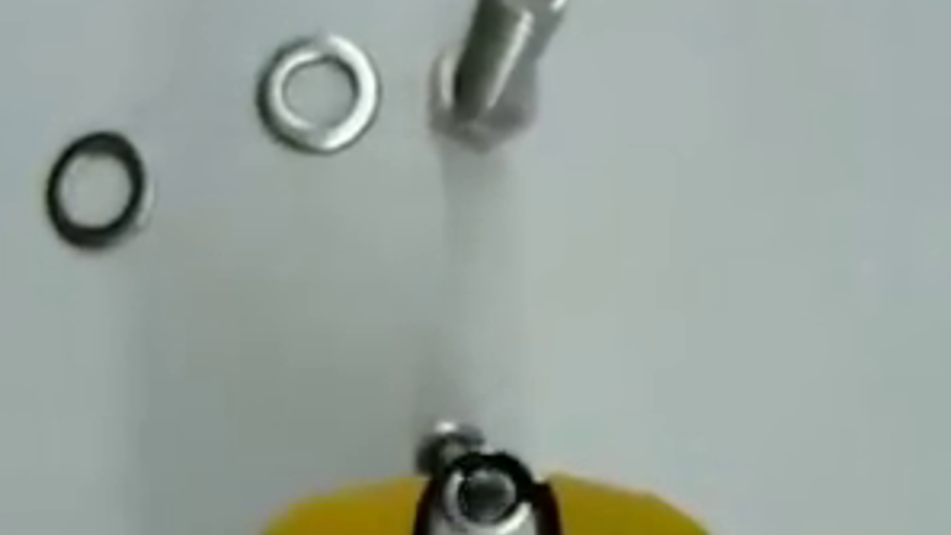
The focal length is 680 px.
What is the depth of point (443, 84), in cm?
20.2
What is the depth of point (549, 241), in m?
0.193
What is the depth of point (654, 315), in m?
0.192
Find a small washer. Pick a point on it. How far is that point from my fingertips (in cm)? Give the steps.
Where the fingertips would meet: pixel (484, 493), depth ≈ 12.5 cm
Small washer: pixel (337, 56), depth ≈ 19.9 cm
Ahead = object depth − fingertip depth = 19.9 − 12.5 = 7.4 cm
Right of the fingertips ≈ -4.2 cm
Down from the fingertips ≈ -10.0 cm
Straight-line distance = √(ahead² + right² + down²) = √(7.4² + (-4.2)² + (-10.0)²) = 13.1 cm
